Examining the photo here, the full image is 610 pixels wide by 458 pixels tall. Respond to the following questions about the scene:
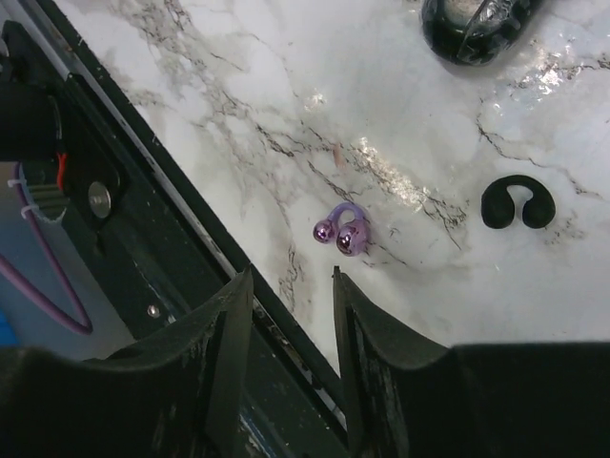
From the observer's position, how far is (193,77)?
23.8cm

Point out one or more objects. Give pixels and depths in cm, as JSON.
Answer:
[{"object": "marble table", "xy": [192, 114], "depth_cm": 24.5}]

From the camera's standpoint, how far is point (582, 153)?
0.144 metres

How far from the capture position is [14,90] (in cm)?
28.1

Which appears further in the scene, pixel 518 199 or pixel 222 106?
pixel 222 106

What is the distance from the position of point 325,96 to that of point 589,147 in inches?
4.65

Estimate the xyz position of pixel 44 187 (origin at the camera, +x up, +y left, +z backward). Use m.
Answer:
(0.042, 0.255, -0.358)

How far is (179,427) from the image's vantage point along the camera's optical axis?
0.063m

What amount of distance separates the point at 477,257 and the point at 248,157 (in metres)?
0.140

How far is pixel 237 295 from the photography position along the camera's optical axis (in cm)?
11.5

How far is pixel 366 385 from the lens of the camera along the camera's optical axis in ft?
0.222

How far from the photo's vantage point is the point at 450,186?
0.562 ft

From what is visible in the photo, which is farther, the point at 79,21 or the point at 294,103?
the point at 79,21

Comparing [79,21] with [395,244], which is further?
[79,21]

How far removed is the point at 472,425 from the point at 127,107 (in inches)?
12.23

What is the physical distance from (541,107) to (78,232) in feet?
1.190

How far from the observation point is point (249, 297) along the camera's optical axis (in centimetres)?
13.4

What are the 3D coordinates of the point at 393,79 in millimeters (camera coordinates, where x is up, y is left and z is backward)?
(71, -40, -175)
